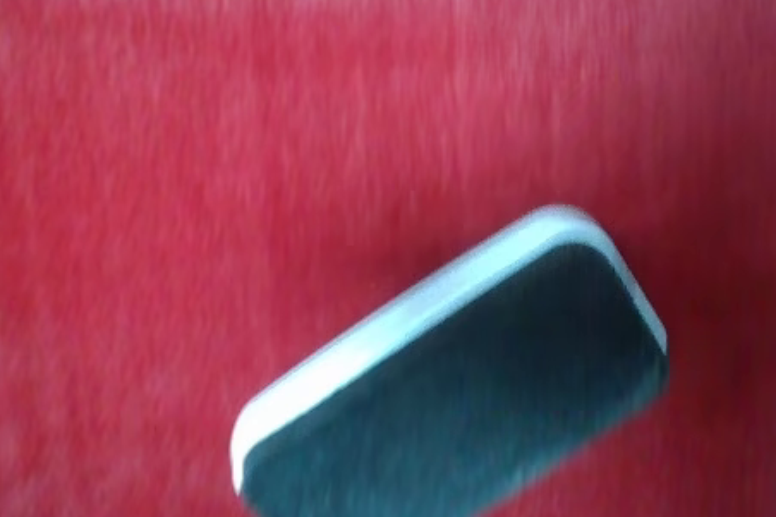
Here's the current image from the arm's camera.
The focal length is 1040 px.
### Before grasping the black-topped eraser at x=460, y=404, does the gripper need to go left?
No.

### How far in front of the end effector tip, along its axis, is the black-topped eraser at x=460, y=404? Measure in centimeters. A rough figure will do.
Looks like 14 centimeters.

